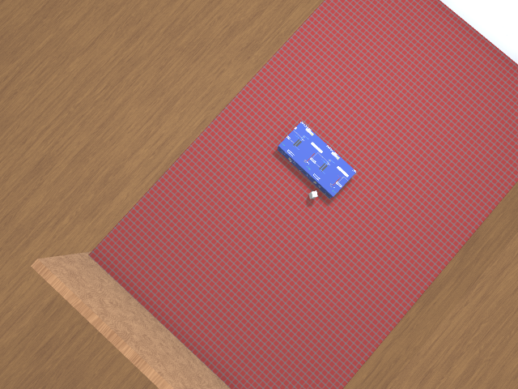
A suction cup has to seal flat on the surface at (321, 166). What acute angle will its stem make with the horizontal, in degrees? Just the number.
90

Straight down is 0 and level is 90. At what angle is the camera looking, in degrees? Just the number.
5

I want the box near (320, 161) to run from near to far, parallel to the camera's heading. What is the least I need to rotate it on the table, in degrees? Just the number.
47

